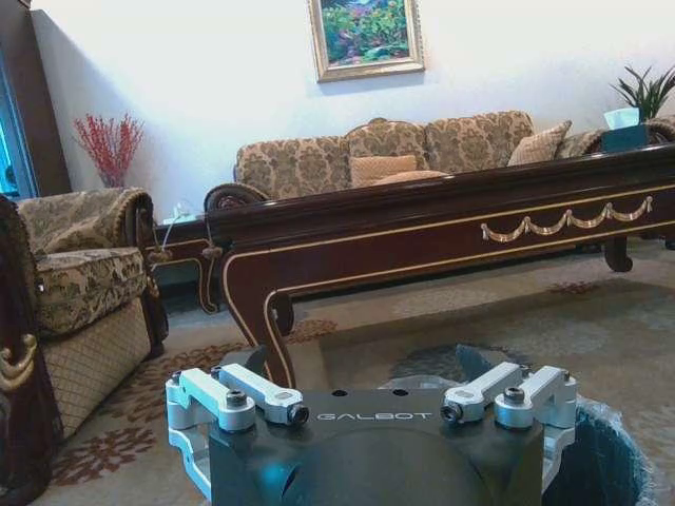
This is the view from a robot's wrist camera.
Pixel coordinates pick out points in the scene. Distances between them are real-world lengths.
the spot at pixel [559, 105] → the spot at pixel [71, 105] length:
3.56m
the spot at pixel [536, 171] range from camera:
0.95m
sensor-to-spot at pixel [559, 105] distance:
3.21m
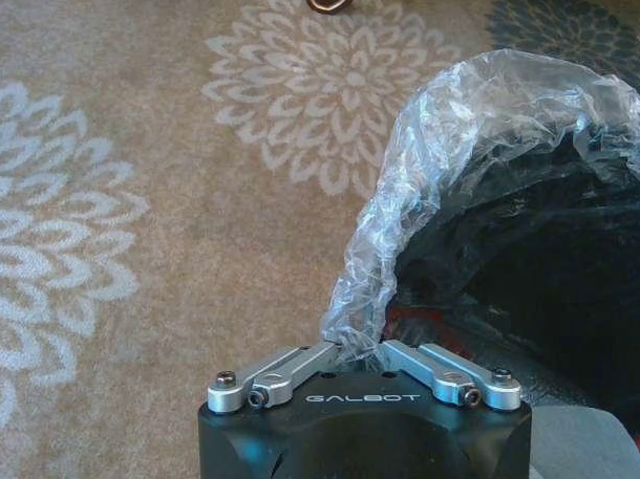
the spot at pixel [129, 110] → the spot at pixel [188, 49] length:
0.14m
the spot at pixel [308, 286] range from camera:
0.48m
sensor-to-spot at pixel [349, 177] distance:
0.56m
